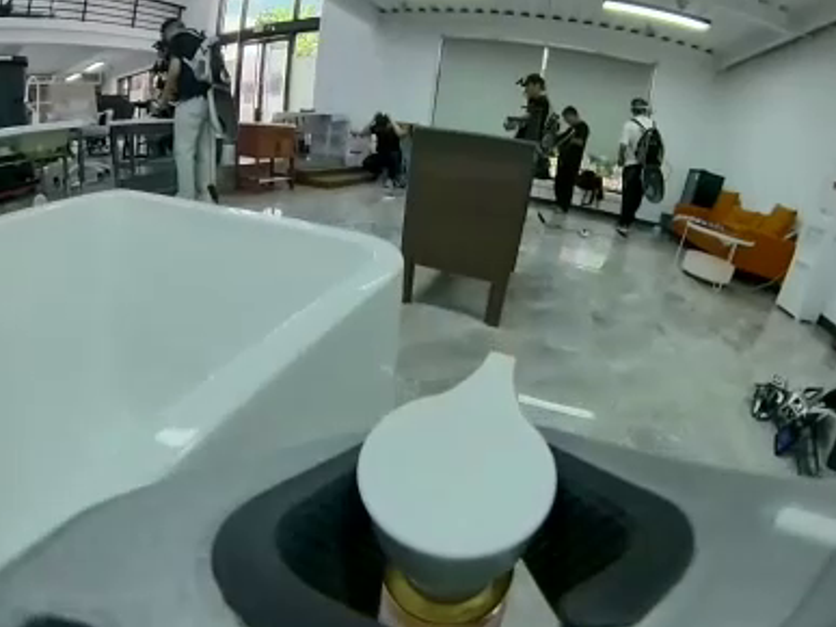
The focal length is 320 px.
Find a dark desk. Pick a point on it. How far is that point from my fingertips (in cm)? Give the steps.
Where the fingertips would meet: pixel (472, 416), depth ≈ 11.0 cm
Dark desk: pixel (465, 219), depth ≈ 123.8 cm
Forward = object depth - fingertip depth = 123.8 - 11.0 = 112.8 cm
Right of the fingertips ≈ 5.2 cm
Down from the fingertips ≈ -23.6 cm
Distance = √(forward² + right² + down²) = √(112.8² + 5.2² + (-23.6)²) = 115.4 cm
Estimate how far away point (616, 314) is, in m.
1.615
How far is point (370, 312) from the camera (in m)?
0.269
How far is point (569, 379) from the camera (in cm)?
107.4
